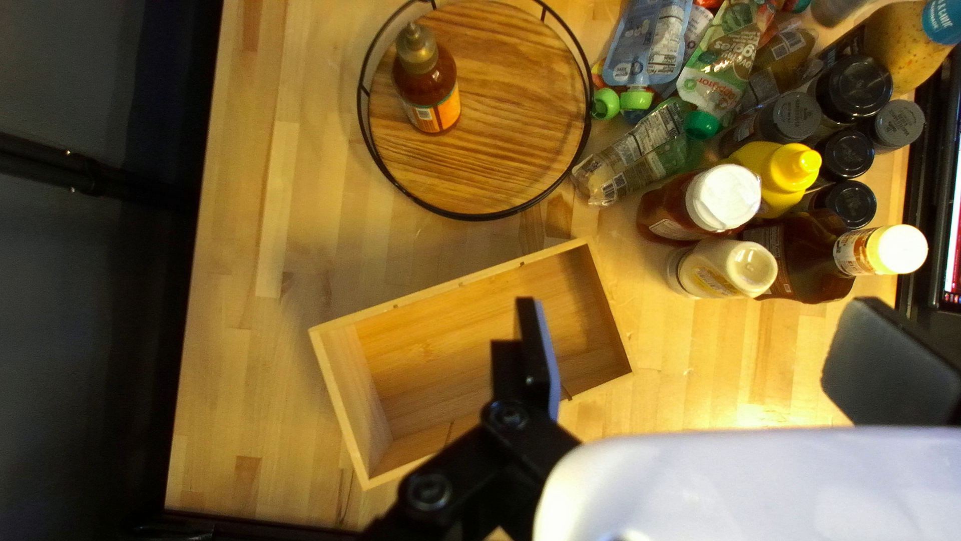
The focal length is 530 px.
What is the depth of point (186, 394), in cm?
57.9
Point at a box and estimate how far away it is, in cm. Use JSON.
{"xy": [405, 350], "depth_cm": 56.2}
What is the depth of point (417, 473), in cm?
9.9
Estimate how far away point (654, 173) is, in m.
0.553
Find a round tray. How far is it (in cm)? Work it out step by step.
Position in the image: (478, 172)
Edges: (358, 110), (588, 110)
Size in pixels = 588 − 358 = 230 px
True size ≈ 24.3 cm
Distance = focal length × true size / size in pixels = 530 × 24.3 / 230 = 56.0 cm
